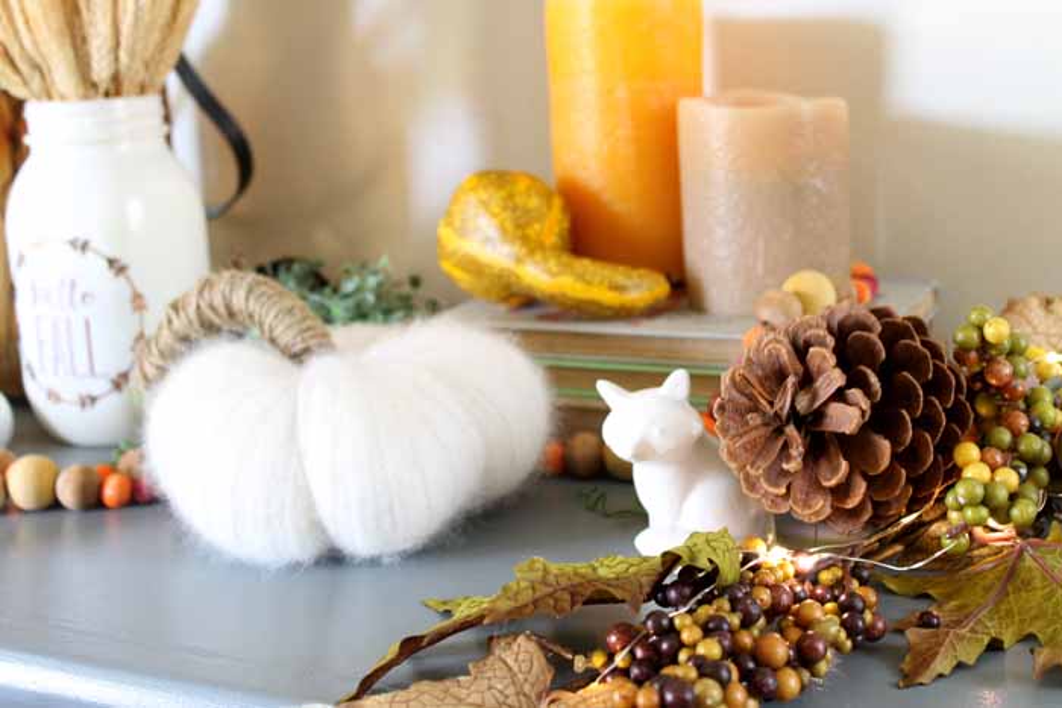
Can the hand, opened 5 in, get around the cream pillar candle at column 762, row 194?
Yes.

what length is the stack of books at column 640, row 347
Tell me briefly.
About 8.0 in, I think.

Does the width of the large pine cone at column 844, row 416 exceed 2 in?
Yes.

